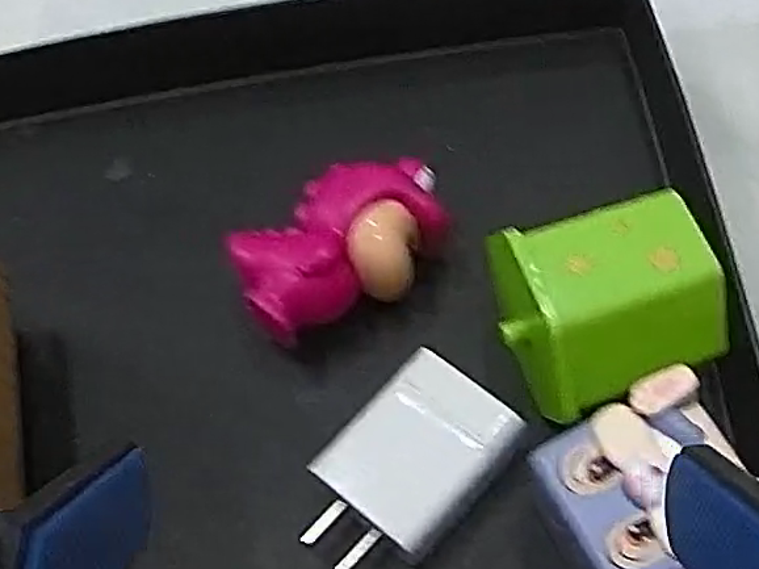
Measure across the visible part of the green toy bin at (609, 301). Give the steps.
Physical size ≈ 5.5 cm
Edge pixels: (502, 335), (724, 277)
Size in pixels = √((724 - 502)² + (335 - 277)²) = 229 px
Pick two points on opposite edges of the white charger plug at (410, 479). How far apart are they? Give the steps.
Physical size ≈ 3.5 cm
Edge pixels: (347, 426), (457, 519)
Size in pixels = √((457 - 347)² + (519 - 426)²) = 144 px
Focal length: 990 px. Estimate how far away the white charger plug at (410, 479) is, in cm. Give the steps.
Distance from the camera = focal length · physical size / size in pixels = 990 · 3.5 / 144 = 24.1 cm
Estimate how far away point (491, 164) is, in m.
0.295
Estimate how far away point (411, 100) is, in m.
0.314
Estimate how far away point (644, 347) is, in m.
0.221
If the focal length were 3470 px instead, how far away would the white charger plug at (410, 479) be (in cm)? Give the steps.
Distance from the camera = focal length · physical size / size in pixels = 3470 · 3.5 / 144 = 84.3 cm
